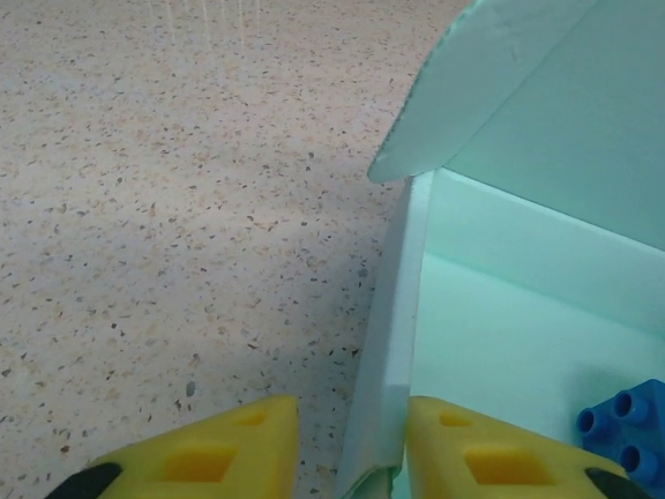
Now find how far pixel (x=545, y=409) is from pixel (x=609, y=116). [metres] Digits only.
0.101
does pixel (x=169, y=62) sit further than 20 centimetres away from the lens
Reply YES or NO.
YES.
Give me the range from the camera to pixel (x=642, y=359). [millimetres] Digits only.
175
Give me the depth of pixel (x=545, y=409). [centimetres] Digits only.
15.7
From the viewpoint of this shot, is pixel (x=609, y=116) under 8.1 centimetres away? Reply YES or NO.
NO.
